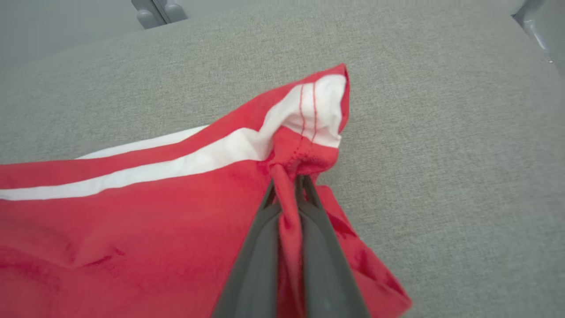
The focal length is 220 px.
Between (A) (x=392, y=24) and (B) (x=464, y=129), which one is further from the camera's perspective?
(A) (x=392, y=24)

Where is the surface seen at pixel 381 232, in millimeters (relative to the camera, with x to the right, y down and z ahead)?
(67, 51, 149)

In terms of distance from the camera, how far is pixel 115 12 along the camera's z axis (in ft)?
1.583

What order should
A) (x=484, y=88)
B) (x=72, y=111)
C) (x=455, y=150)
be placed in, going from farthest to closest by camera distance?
1. (x=72, y=111)
2. (x=484, y=88)
3. (x=455, y=150)

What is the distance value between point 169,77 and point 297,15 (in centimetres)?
15.6

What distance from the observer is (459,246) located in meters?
0.143

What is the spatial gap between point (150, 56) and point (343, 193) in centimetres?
25.1

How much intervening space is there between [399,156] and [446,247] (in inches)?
2.71

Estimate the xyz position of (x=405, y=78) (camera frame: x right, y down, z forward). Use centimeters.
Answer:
(11.0, -7.1, 19.5)

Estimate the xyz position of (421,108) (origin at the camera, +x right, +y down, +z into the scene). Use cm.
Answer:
(11.7, -4.1, 18.2)

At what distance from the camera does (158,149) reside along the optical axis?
179mm

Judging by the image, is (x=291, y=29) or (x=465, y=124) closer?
(x=465, y=124)

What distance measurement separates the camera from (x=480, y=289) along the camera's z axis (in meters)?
0.133

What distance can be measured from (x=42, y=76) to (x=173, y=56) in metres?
0.174

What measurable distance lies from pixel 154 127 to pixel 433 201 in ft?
0.768

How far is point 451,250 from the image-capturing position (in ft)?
0.467

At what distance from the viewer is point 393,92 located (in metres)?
0.190

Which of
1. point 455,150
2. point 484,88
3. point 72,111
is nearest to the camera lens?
point 455,150

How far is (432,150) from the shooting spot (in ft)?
0.551

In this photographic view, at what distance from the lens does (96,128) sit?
201 mm

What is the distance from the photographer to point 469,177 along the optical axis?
6.23 inches

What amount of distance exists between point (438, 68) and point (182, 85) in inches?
9.57

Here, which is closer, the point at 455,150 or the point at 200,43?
the point at 455,150
